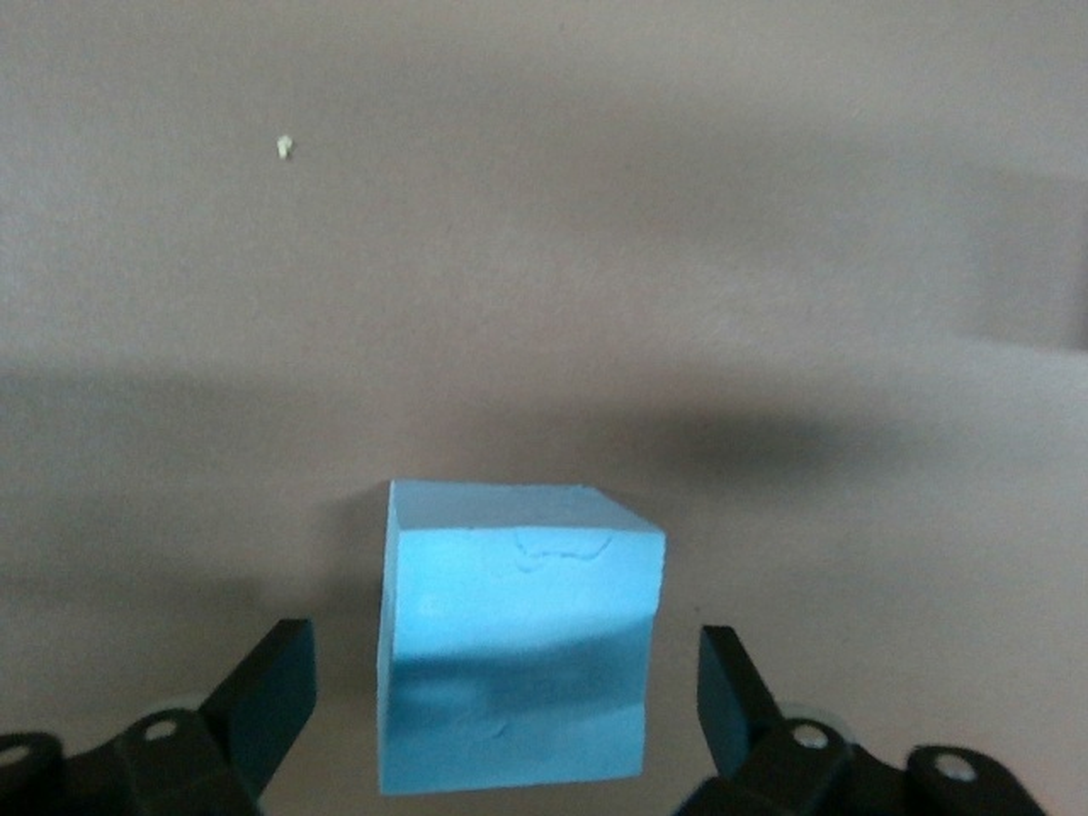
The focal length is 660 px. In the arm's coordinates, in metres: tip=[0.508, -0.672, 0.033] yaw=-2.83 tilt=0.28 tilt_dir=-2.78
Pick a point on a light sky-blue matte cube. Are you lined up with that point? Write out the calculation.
Light sky-blue matte cube: at (519, 631)
Going straight down, the gripper lands at: (507, 664)
Offset right in the picture ≈ -0.002 m
Offset up in the picture ≈ 0.019 m
Picture right, in the arm's axes = (cos(yaw), sin(yaw)) = (cos(-2.83), sin(-2.83)) = (-0.952, -0.307)
Picture up, in the arm's axes = (-sin(yaw), cos(yaw)) = (0.307, -0.952)
Move = offset right · picture right + offset up · picture up = -0.002 · (-0.952, -0.307) + 0.019 · (0.307, -0.952) = (0.008, -0.017) m
New position = tip + move = (0.508, -0.672) + (0.008, -0.017) = (0.516, -0.689) m
Length of the move = √(0.008² + (-0.017)²) = 0.019 m
Lined up (within 0.02 m)? 0.019 < 0.02, so yes
